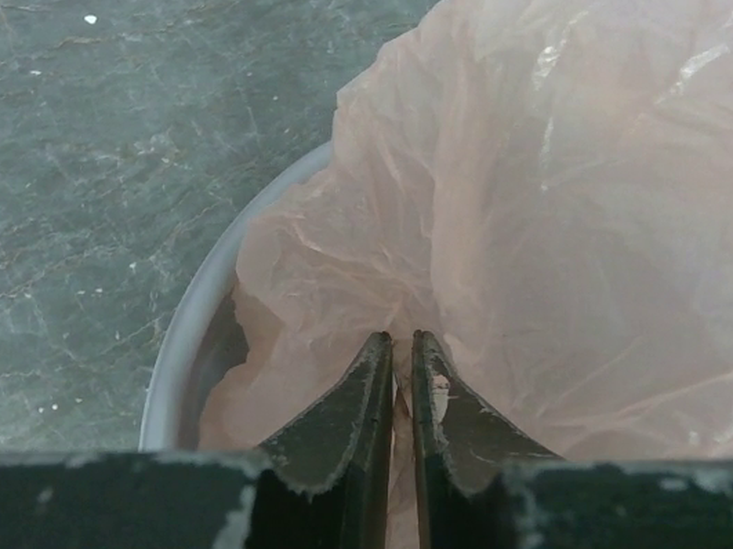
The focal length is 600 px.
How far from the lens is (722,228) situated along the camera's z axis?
0.179 metres

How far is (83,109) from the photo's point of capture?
420 millimetres

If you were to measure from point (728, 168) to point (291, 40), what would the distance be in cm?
37.5

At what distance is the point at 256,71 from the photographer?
1.524 feet

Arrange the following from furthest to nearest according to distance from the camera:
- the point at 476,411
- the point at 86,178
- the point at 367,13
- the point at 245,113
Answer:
the point at 367,13, the point at 245,113, the point at 86,178, the point at 476,411

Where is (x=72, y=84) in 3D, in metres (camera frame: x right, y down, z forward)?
(-0.201, -0.130, 0.420)

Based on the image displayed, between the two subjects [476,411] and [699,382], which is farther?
[699,382]

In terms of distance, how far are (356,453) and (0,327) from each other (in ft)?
1.243

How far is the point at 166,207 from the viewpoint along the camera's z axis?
16.81 inches

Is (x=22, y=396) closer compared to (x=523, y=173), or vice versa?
(x=523, y=173)

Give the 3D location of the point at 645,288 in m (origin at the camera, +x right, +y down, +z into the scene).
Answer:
(0.084, 0.004, 0.173)

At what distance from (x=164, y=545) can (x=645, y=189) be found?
182mm

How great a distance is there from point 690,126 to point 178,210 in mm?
340

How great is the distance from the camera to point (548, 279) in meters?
0.174

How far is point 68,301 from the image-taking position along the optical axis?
0.398 m

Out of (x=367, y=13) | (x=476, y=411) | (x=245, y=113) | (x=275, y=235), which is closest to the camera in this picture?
(x=476, y=411)

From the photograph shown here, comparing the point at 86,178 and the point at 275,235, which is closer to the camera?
the point at 275,235

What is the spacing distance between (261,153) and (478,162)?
0.306 meters

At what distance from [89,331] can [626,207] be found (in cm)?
34.5

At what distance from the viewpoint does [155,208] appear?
42.5cm

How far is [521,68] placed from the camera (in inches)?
7.24

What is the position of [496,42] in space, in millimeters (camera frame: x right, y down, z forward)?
(41, -73, 184)

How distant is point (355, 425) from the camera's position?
0.090 meters
